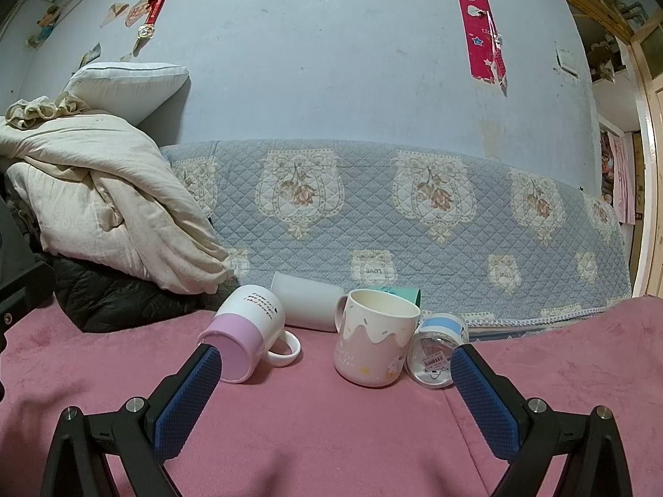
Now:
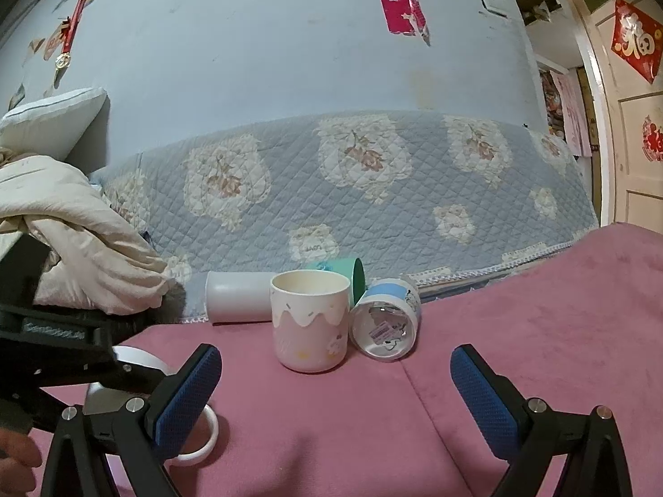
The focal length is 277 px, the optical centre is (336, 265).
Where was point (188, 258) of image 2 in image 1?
[248, 254]
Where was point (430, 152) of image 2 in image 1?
[494, 201]
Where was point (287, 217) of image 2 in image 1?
[354, 236]
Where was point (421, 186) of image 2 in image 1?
[481, 232]
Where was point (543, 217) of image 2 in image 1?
[583, 280]
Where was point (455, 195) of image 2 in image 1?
[509, 246]
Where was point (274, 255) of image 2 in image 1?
[335, 270]
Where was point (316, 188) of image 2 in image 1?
[385, 215]
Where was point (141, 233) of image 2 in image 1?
[207, 219]
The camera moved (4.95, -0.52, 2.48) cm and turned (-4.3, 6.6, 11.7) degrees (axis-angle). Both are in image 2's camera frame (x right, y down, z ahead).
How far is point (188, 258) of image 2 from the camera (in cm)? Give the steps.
Match in image 1: (248, 254)
Lens distortion: too large to triangulate
Estimated depth ≈ 50.1 cm
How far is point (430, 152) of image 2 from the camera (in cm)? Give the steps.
Match in image 1: (494, 201)
Lens distortion: too large to triangulate
Estimated depth ≈ 53.4 cm
